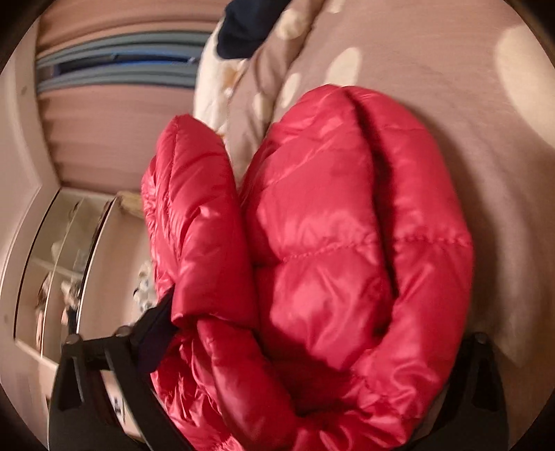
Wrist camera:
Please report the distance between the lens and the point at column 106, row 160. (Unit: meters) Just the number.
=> 1.250
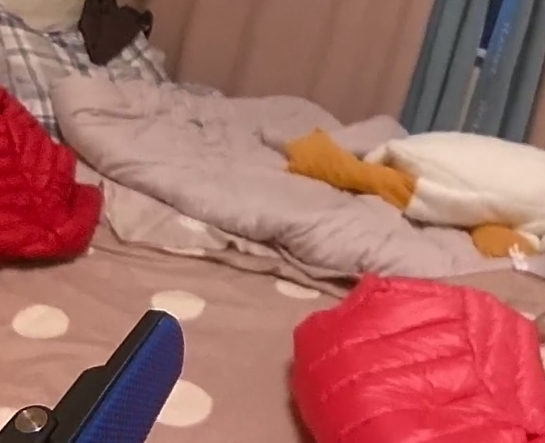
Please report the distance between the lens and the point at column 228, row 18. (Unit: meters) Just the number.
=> 1.539
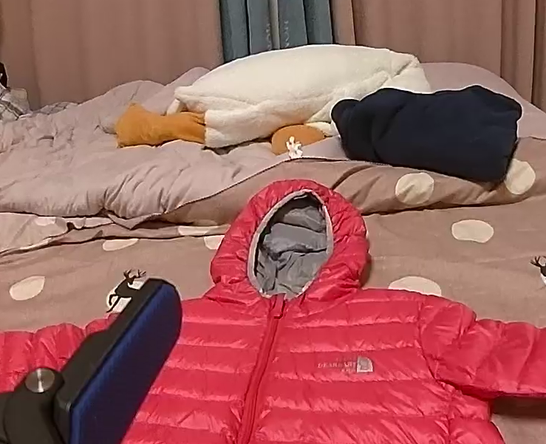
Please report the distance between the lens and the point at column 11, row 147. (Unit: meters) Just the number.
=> 1.053
